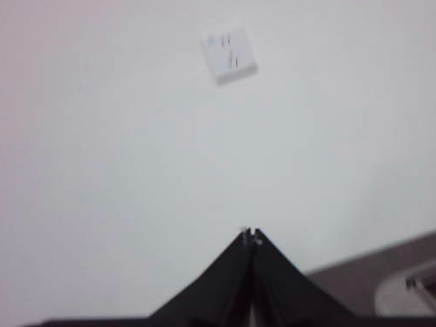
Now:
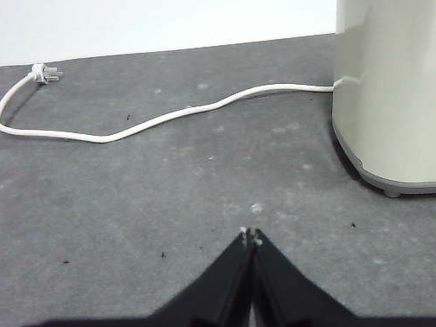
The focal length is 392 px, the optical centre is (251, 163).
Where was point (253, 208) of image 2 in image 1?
out of view
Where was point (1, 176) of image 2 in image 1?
out of view
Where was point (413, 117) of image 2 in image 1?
out of view
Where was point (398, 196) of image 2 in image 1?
out of view
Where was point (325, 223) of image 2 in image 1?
out of view
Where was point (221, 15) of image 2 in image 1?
hidden
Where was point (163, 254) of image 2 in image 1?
out of view
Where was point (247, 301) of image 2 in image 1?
on the gripper
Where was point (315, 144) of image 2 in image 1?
out of view
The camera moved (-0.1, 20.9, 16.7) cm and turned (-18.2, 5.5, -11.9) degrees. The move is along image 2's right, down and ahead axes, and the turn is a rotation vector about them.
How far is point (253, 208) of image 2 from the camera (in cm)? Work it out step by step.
In image 1: out of view, so can't triangulate
Depth by eye ≈ 33.3 cm
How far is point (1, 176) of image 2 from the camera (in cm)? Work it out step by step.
In image 1: out of view, so can't triangulate
Depth by eye ≈ 40.9 cm
